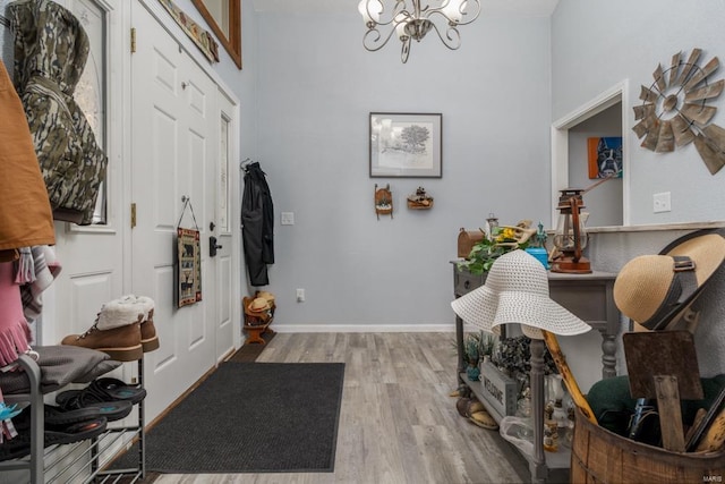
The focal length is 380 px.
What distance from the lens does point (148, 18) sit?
1.91 m

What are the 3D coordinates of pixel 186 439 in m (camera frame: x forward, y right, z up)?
(1.74, -0.81, -0.91)

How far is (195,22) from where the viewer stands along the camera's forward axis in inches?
94.7

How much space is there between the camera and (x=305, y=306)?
12.3 ft

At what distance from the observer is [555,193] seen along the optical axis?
12.2 ft

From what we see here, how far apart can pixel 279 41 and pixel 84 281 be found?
3.11 m

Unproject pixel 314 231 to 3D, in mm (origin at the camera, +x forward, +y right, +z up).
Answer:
(3746, -477, 101)

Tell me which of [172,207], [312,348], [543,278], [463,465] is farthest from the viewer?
[312,348]

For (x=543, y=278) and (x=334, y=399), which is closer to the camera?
(x=543, y=278)

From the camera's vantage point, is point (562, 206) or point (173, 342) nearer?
point (562, 206)

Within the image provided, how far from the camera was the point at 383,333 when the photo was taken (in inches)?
145

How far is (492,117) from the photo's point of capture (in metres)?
3.78

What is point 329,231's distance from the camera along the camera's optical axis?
375 cm

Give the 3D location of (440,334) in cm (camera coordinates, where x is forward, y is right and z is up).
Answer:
(365, 75, -90)

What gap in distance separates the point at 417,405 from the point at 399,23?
2.23 meters

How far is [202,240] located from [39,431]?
66.1 inches

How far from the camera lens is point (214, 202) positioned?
2.73 meters

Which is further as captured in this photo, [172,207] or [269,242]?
[269,242]

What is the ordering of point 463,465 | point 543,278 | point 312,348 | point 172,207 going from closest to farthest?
point 543,278
point 463,465
point 172,207
point 312,348

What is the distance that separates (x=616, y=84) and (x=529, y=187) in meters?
1.18

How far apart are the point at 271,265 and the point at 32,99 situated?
108 inches

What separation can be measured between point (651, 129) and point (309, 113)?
2.78m

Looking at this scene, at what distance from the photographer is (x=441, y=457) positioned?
1578 mm
